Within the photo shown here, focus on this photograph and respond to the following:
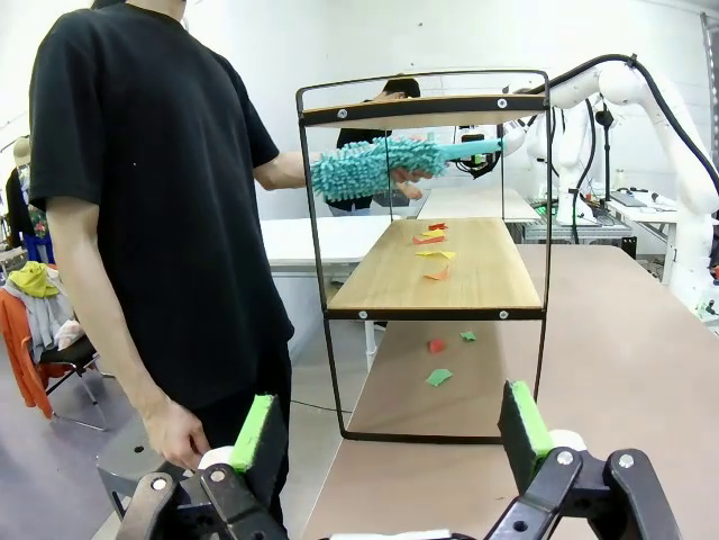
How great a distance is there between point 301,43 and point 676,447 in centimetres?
312.9

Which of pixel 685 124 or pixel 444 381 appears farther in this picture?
pixel 685 124

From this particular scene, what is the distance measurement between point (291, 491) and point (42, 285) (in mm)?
1581

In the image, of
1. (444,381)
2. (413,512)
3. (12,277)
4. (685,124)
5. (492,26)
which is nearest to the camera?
(413,512)

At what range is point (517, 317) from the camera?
341 mm

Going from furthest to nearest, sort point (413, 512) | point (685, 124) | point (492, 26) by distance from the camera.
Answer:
point (492, 26) > point (685, 124) > point (413, 512)

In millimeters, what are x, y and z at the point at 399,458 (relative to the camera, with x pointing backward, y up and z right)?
(-392, -189, 40)

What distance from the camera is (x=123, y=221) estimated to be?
0.431 metres

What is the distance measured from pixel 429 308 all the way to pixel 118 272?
372mm

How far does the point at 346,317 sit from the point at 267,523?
0.302 metres

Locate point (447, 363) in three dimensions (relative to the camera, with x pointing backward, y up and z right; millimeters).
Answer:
(-557, -124, 123)

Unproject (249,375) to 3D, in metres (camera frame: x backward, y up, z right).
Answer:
(-0.581, -0.148, -0.165)

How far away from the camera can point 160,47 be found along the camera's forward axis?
17.88 inches

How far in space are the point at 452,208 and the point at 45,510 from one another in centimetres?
237.8

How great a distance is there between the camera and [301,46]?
2669 millimetres

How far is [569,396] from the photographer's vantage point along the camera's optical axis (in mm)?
449

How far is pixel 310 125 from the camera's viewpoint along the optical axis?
1.078ft

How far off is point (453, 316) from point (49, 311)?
211.6cm

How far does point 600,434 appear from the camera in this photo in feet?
1.225

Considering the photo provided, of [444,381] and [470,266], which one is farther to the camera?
[444,381]

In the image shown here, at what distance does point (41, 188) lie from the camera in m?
0.333

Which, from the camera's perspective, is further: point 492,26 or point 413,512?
point 492,26

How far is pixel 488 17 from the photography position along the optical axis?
2.846m
